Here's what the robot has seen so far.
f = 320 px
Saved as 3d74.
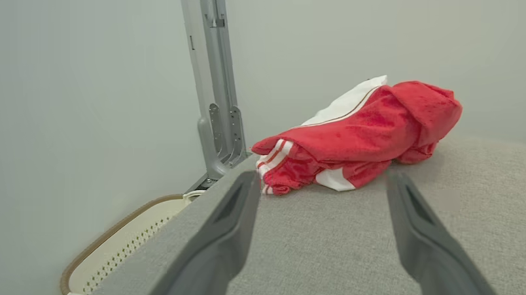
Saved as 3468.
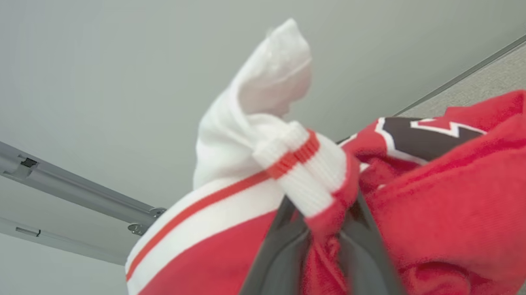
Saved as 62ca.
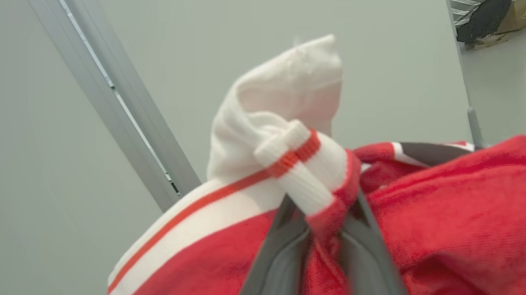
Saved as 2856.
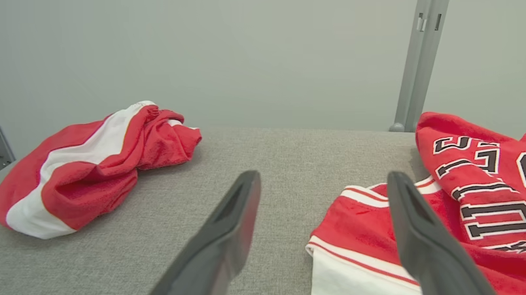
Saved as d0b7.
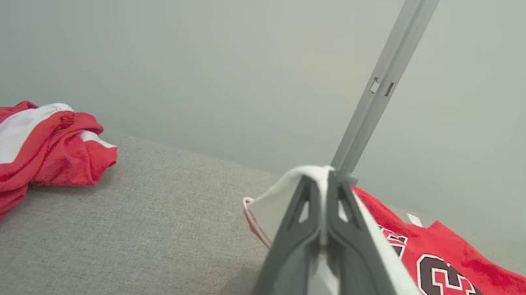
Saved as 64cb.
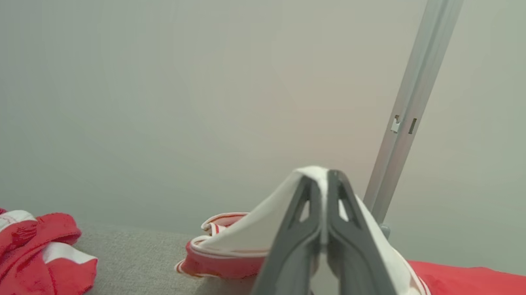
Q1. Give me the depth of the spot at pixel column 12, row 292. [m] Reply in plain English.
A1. Estimated at 0.201 meters.

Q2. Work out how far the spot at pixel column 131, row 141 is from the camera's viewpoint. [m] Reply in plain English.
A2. Approximately 0.545 meters.

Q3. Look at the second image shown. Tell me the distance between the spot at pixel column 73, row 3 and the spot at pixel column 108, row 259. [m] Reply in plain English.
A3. About 0.476 meters, straight-line.

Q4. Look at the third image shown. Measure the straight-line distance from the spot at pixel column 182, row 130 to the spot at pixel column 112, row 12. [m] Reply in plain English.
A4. 0.160 meters or so.

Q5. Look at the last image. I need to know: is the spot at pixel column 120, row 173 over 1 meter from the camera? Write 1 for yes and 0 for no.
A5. 0

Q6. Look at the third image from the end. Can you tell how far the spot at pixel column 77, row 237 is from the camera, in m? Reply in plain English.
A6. The camera is 0.272 meters from the spot at pixel column 77, row 237.

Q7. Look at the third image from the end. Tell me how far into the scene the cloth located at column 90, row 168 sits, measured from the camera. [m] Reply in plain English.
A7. Looks like 0.268 meters.

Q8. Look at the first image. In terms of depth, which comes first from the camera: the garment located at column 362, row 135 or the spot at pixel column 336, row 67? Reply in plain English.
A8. Closer: the garment located at column 362, row 135

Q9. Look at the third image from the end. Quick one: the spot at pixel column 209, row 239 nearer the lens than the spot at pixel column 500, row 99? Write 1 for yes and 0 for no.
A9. 1

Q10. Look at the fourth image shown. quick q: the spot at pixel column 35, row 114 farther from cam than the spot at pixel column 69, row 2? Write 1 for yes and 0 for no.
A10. 1

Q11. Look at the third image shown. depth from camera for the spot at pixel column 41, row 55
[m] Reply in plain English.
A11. 0.386 meters from the camera.

